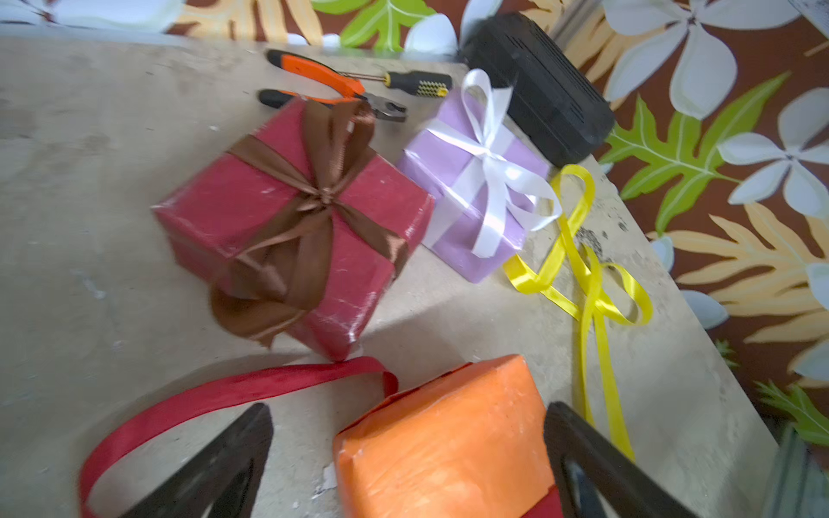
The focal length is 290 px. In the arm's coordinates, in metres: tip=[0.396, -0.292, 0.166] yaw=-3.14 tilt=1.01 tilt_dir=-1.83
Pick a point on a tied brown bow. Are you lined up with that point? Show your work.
Tied brown bow: pixel (324, 198)
Spot straight below the gripper: (335, 421)
Error right in the image ≈ -0.038 m
Error up in the image ≈ 0.120 m
Image right, in the arm's axes = (cos(yaw), sin(yaw)) = (cos(-3.14), sin(-3.14)) = (-1.000, -0.002)
Image up, in the arm's axes = (-sin(yaw), cos(yaw)) = (0.002, -1.000)
Move = error right × image right + error up × image up = -0.038 × (-1.000, -0.002) + 0.120 × (0.002, -1.000) = (0.038, -0.120) m
Goal = tip + move = (0.396, -0.292) + (0.038, -0.120) = (0.434, -0.412) m
Distance to move = √(0.038² + (-0.120)²) = 0.126 m
Lined up (within 0.02 m)? 0.126 ≥ 0.02, so no
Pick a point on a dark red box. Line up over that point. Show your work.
Dark red box: pixel (291, 214)
Spot straight below the gripper: (335, 421)
Error right in the image ≈ -0.055 m
Error up in the image ≈ 0.104 m
Image right, in the arm's axes = (cos(yaw), sin(yaw)) = (cos(-3.14), sin(-3.14)) = (-1.000, -0.002)
Image up, in the arm's axes = (-sin(yaw), cos(yaw)) = (0.002, -1.000)
Move = error right × image right + error up × image up = -0.055 × (-1.000, -0.002) + 0.104 × (0.002, -1.000) = (0.055, -0.104) m
Goal = tip + move = (0.396, -0.292) + (0.055, -0.104) = (0.451, -0.396) m
Distance to move = √(0.055² + (-0.104)²) = 0.118 m
Lined up already (within 0.02 m)? 0.118 ≥ 0.02, so no
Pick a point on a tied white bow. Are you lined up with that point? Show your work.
Tied white bow: pixel (494, 165)
Spot straight below the gripper: (335, 421)
Error right in the image ≈ 0.102 m
Error up in the image ≈ 0.192 m
Image right, in the arm's axes = (cos(yaw), sin(yaw)) = (cos(-3.14), sin(-3.14)) = (-1.000, -0.002)
Image up, in the arm's axes = (-sin(yaw), cos(yaw)) = (0.002, -1.000)
Move = error right × image right + error up × image up = 0.102 × (-1.000, -0.002) + 0.192 × (0.002, -1.000) = (-0.102, -0.192) m
Goal = tip + move = (0.396, -0.292) + (-0.102, -0.192) = (0.294, -0.484) m
Distance to move = √((-0.102)² + (-0.192)²) = 0.217 m
Lined up (within 0.02 m)? 0.217 ≥ 0.02, so no
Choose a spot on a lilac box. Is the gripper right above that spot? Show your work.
Lilac box: pixel (476, 189)
Spot straight below the gripper: (335, 421)
Error right in the image ≈ 0.085 m
Error up in the image ≈ 0.167 m
Image right, in the arm's axes = (cos(yaw), sin(yaw)) = (cos(-3.14), sin(-3.14)) = (-1.000, -0.002)
Image up, in the arm's axes = (-sin(yaw), cos(yaw)) = (0.002, -1.000)
Move = error right × image right + error up × image up = 0.085 × (-1.000, -0.002) + 0.167 × (0.002, -1.000) = (-0.085, -0.167) m
Goal = tip + move = (0.396, -0.292) + (-0.085, -0.167) = (0.311, -0.459) m
Distance to move = √((-0.085)² + (-0.167)²) = 0.187 m
Lined up (within 0.02 m)? 0.187 ≥ 0.02, so no
